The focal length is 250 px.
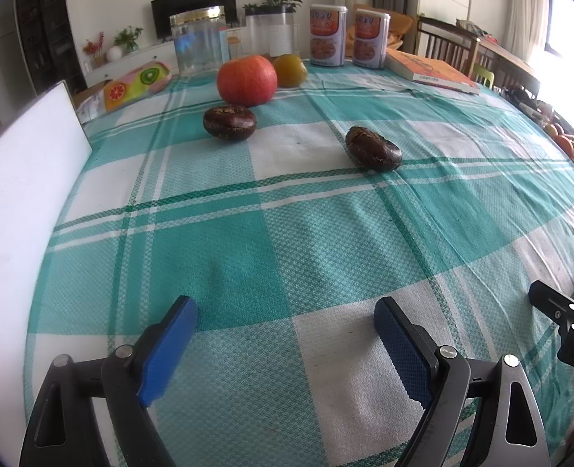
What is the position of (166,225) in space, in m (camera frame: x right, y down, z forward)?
(-0.078, -0.005, 0.149)

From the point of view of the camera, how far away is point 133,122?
0.254 m

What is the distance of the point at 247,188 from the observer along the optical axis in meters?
0.168

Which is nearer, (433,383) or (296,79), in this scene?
(433,383)

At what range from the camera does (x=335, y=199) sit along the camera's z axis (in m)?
0.158

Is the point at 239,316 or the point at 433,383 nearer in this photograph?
the point at 433,383

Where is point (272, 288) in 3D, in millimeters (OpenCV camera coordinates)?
(-7, 28, 123)

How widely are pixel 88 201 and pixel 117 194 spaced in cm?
3.5

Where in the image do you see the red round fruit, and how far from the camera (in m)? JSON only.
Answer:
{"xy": [247, 80], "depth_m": 0.220}

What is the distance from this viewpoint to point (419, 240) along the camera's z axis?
13.8 centimetres

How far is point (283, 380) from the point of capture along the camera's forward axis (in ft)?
0.312

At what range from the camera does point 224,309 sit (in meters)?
0.116

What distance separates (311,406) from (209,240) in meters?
0.104

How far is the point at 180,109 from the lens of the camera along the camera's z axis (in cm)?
26.4

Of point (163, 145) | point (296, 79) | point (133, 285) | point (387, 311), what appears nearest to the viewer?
point (387, 311)

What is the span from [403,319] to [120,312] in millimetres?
141

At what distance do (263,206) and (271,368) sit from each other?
9.6 cm

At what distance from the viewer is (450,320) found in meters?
0.106
